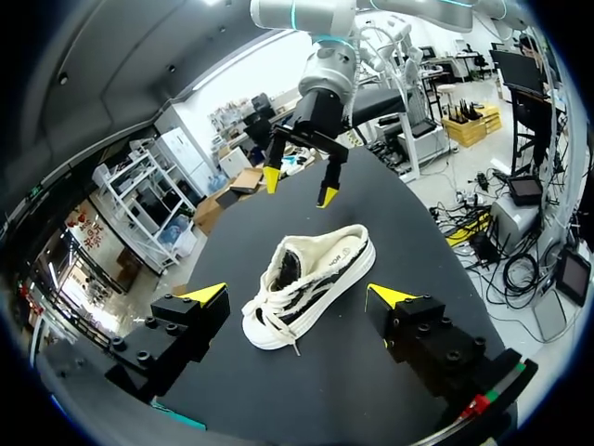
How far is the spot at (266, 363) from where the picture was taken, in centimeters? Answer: 24.7
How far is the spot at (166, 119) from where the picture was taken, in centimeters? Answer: 359.8
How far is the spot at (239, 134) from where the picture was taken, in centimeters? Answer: 453.4
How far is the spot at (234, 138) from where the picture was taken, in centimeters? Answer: 447.4
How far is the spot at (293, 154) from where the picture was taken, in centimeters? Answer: 148.4
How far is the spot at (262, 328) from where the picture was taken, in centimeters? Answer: 25.7
